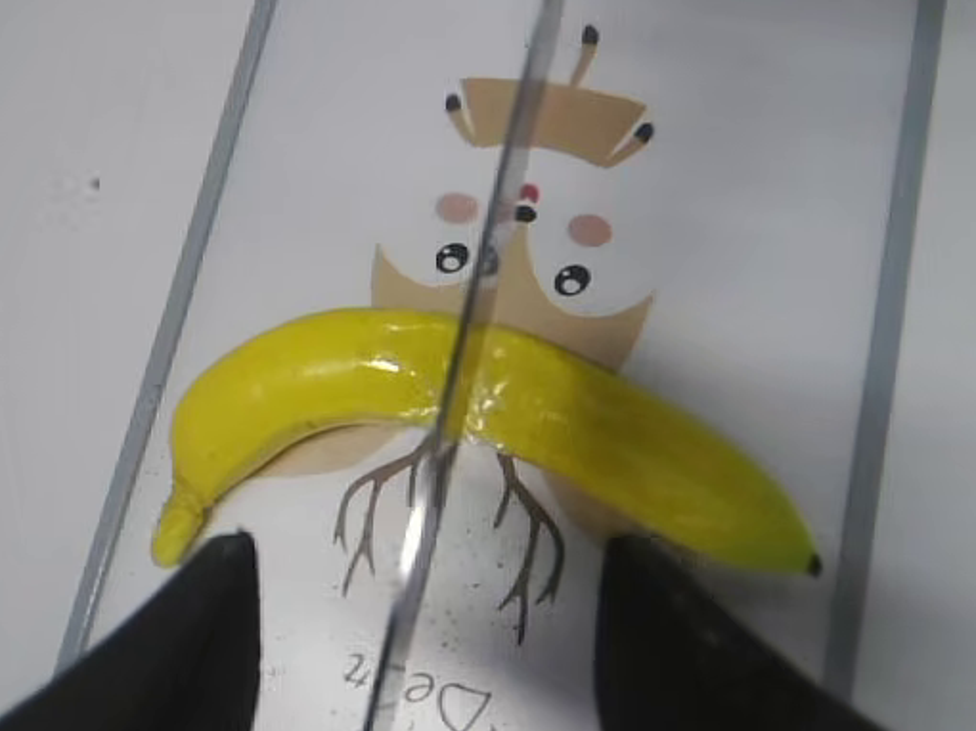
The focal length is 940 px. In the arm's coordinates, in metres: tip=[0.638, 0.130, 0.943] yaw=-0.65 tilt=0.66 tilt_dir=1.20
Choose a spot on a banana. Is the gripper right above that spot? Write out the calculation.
Banana: pixel (343, 366)
Where the gripper would land: (534, 616)
Error right in the image ≈ -0.048 m
Error up in the image ≈ 0.066 m
Image right, in the arm's axes = (cos(yaw), sin(yaw)) = (cos(-0.65), sin(-0.65)) = (0.796, -0.605)
Image up, in the arm's axes = (-sin(yaw), cos(yaw)) = (0.605, 0.796)
Move = error right × image right + error up × image up = -0.048 × (0.796, -0.605) + 0.066 × (0.605, 0.796) = (0.002, 0.082) m
New position = tip + move = (0.638, 0.130) + (0.002, 0.082) = (0.640, 0.212) m
Length of the move = √(0.002² + 0.082²) = 0.082 m
Lined up (within 0.02 m)? 0.082 ≥ 0.02, so no
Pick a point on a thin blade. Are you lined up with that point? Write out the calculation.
Thin blade: pixel (513, 159)
Where the gripper would land: (534, 616)
Error right in the image ≈ -0.003 m
Error up in the image ≈ 0.141 m
Image right, in the arm's axes = (cos(yaw), sin(yaw)) = (cos(-0.65), sin(-0.65)) = (0.796, -0.605)
Image up, in the arm's axes = (-sin(yaw), cos(yaw)) = (0.605, 0.796)
Move = error right × image right + error up × image up = -0.003 × (0.796, -0.605) + 0.141 × (0.605, 0.796) = (0.083, 0.114) m
New position = tip + move = (0.638, 0.130) + (0.083, 0.114) = (0.721, 0.244) m
Length of the move = √(0.083² + 0.114²) = 0.141 m
Lined up (within 0.02 m)? 0.141 ≥ 0.02, so no
